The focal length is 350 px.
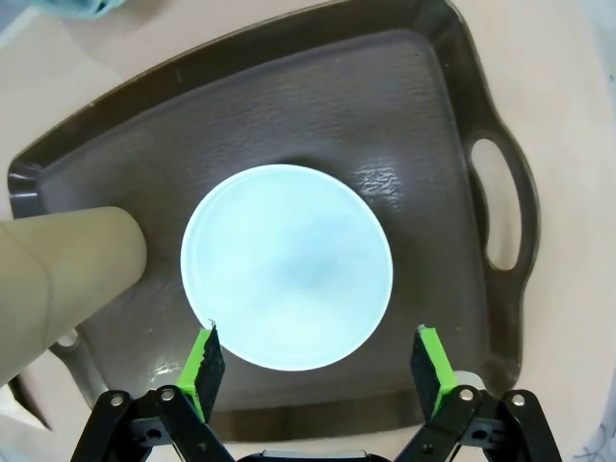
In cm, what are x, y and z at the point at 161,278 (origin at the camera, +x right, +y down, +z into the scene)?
(-11.4, 3.1, 25.2)

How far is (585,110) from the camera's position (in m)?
0.183

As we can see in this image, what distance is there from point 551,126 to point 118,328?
0.379m

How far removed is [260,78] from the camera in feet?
0.685

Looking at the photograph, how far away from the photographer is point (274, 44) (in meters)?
0.194

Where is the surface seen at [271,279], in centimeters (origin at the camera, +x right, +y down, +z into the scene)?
(-1.9, 2.1, 18.1)

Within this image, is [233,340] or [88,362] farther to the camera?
[88,362]

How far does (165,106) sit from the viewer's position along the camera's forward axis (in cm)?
22.1

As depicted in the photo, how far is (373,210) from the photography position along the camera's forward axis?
0.219 metres

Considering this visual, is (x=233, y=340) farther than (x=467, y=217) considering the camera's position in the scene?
No

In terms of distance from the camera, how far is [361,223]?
166 millimetres

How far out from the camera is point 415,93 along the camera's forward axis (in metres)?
0.200

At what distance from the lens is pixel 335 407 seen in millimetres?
253

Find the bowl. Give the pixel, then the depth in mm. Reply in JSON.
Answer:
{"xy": [287, 268], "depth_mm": 178}

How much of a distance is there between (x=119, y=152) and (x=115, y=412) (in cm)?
21.1

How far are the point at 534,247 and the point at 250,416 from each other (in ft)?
0.817

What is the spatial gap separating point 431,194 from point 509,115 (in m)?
0.078

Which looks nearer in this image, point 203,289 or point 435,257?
point 203,289
